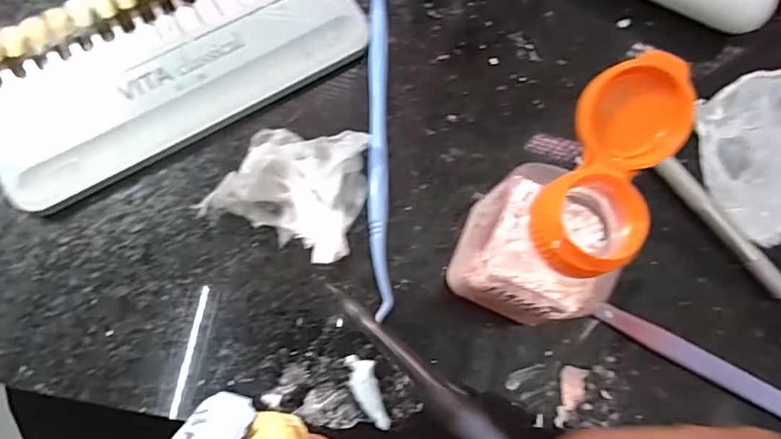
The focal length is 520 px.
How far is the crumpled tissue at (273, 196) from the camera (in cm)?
19.3
